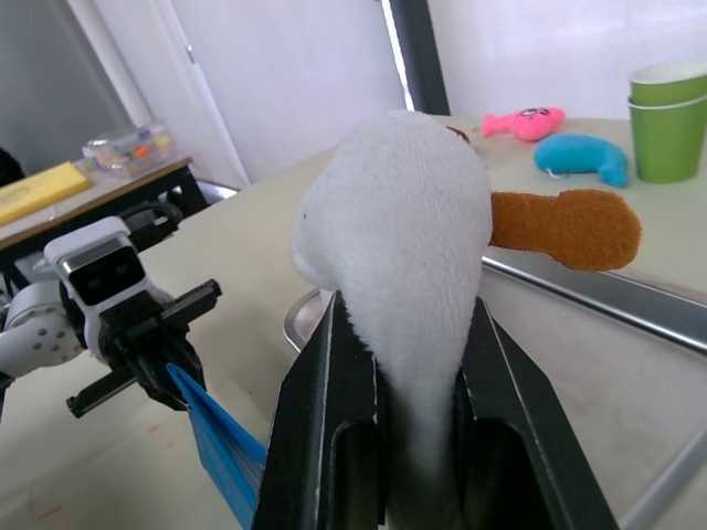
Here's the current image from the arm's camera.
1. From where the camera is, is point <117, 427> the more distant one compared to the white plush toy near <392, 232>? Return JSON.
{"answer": true}
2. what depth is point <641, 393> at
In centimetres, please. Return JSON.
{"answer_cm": 25.7}
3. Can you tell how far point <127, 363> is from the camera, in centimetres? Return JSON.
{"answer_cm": 27.8}
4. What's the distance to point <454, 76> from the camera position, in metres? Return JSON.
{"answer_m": 0.902}
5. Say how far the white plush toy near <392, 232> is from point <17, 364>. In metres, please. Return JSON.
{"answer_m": 0.383}
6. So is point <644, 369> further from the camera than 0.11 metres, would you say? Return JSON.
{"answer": true}
